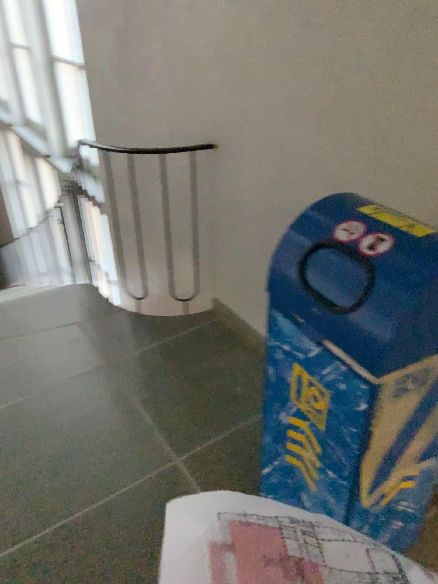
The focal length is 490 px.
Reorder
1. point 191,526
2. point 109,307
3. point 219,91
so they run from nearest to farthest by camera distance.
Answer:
point 191,526
point 219,91
point 109,307

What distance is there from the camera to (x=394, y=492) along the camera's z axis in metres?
1.22

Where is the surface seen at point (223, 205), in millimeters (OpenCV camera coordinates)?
(27, -388, 2340)

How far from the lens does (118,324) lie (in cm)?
261

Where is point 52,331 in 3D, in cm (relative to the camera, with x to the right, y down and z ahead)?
(-87, 24, 256)

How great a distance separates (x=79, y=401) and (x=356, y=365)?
4.87 feet

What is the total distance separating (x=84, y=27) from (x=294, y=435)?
2871mm

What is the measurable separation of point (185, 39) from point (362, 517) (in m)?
1.95

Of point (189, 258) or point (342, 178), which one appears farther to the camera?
point (189, 258)

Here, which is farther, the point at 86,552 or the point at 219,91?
the point at 219,91

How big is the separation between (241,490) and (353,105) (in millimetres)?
1330

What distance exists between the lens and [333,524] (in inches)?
14.6

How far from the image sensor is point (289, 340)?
1163 millimetres

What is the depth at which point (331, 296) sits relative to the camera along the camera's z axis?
1.02 metres

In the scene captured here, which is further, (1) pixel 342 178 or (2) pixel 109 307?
(2) pixel 109 307

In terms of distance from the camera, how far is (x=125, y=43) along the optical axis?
280 centimetres

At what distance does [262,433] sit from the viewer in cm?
166

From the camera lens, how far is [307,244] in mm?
1098

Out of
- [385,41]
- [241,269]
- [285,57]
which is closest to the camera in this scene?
[385,41]

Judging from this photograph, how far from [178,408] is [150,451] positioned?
0.83 feet

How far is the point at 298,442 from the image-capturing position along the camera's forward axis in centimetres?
129

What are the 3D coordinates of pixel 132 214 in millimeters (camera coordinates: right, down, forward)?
(-617, -513, 3490)

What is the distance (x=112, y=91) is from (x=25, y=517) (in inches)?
94.3
